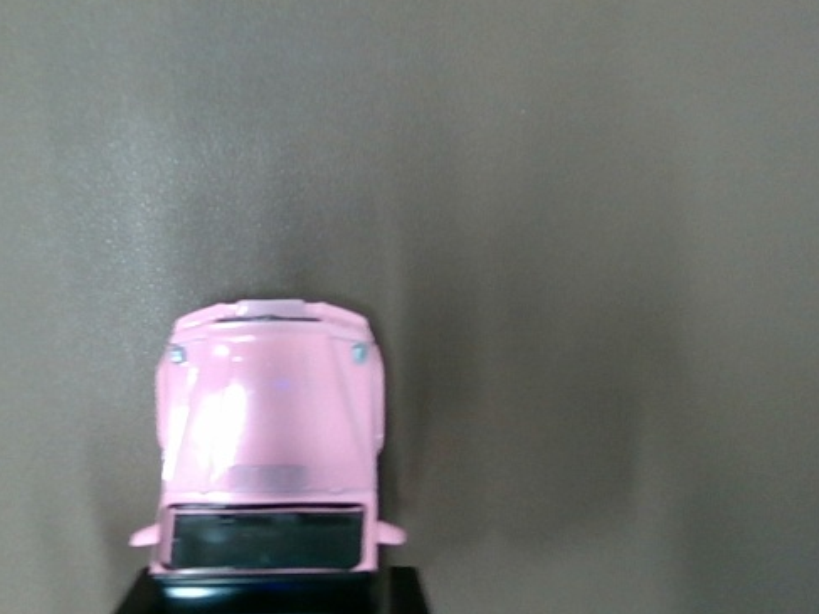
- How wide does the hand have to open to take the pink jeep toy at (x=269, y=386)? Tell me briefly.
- The width of the pink jeep toy at (x=269, y=386) is 5.0 centimetres.
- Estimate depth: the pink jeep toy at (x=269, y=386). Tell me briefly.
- The camera sees the pink jeep toy at (x=269, y=386) at a depth of 14.0 centimetres.
